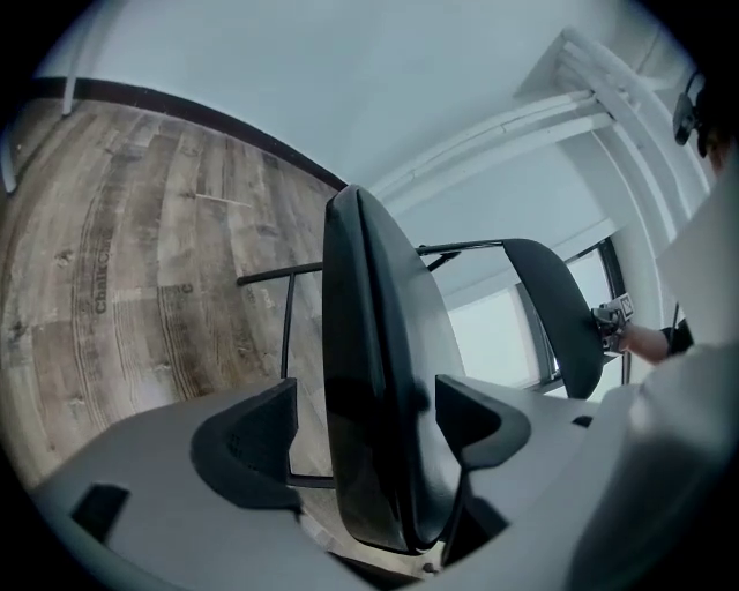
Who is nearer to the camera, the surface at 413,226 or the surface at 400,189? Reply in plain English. The surface at 400,189 is in front.
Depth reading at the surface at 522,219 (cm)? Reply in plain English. Depth: 81.6 cm.
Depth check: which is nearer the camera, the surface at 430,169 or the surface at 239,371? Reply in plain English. The surface at 239,371 is the nearer one.
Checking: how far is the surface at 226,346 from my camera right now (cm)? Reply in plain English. Close to 34.5 cm.
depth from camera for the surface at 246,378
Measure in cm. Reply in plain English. The surface at 246,378 sits about 35.3 cm away.
